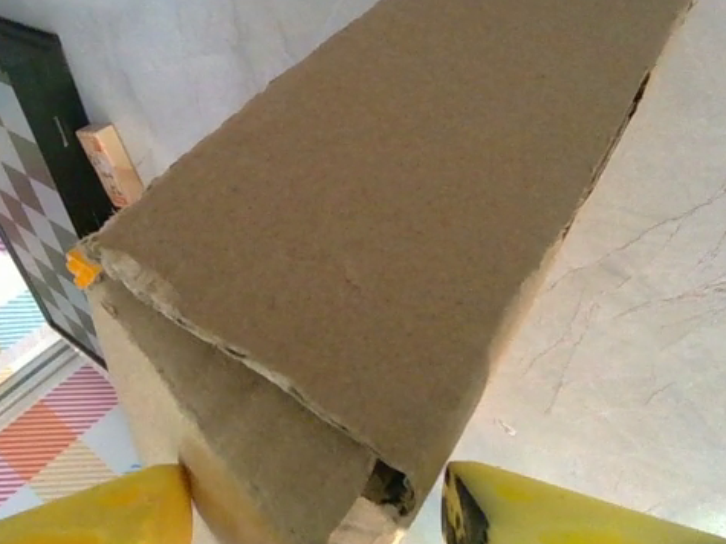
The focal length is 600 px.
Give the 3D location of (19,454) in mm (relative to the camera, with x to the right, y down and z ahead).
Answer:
(-481, 256, 796)

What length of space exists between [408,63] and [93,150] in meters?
0.33

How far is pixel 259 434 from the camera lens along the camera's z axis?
0.241 ft

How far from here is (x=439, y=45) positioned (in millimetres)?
125

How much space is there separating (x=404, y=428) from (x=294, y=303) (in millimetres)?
21

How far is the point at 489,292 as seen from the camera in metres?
0.09

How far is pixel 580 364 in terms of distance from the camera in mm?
266

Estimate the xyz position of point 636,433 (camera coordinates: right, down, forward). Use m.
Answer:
(0.117, 0.069, 0.270)

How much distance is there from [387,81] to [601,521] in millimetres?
80

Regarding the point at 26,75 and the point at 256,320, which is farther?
the point at 26,75

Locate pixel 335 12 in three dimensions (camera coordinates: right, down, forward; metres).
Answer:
(-0.011, -0.099, 0.229)

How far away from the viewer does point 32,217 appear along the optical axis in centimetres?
46.6

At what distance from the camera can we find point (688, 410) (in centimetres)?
24.6

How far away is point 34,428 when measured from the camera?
2.697 ft

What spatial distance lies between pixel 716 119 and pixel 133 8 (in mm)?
266

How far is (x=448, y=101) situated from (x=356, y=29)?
0.03 m

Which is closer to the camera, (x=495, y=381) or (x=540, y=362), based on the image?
(x=540, y=362)

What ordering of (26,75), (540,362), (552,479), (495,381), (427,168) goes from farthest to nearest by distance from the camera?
1. (26,75)
2. (552,479)
3. (495,381)
4. (540,362)
5. (427,168)

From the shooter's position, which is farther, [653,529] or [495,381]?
[495,381]

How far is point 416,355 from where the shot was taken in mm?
79

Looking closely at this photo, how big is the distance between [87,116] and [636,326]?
0.36 m

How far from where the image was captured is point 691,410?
24.5 cm

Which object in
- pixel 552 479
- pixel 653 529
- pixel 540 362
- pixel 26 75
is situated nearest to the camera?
pixel 653 529
